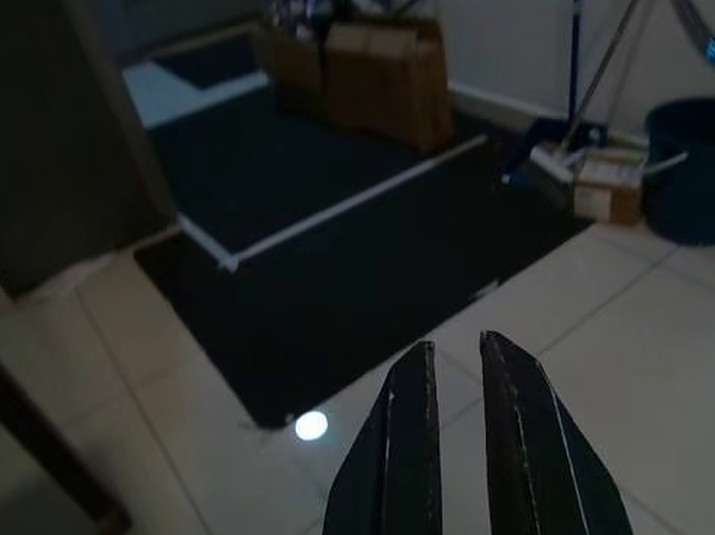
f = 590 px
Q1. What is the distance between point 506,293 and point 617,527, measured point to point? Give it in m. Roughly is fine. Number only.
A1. 1.23

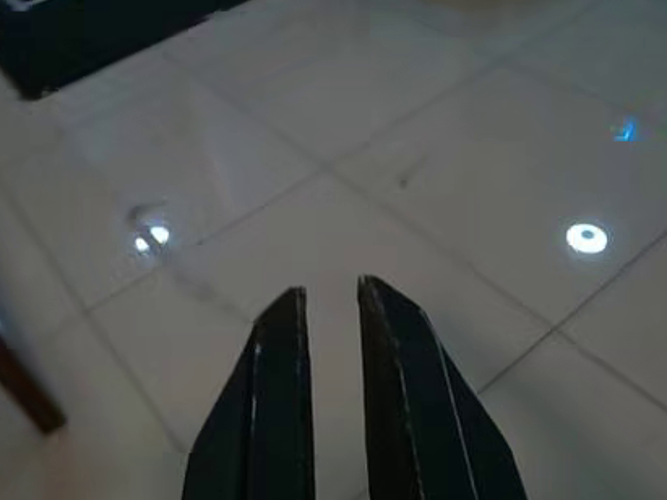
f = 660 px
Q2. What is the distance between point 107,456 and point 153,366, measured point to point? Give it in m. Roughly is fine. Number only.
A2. 0.15

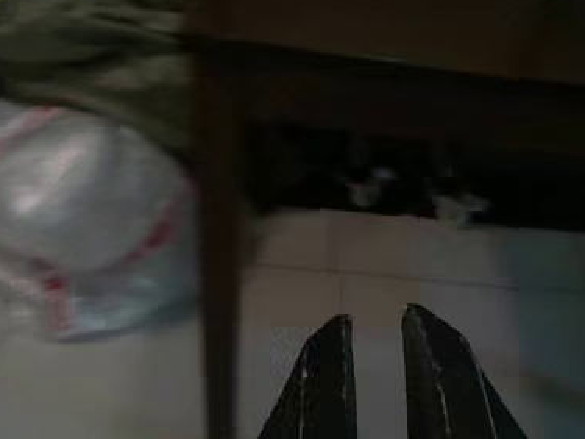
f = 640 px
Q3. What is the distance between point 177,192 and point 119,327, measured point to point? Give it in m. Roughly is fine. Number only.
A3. 0.26

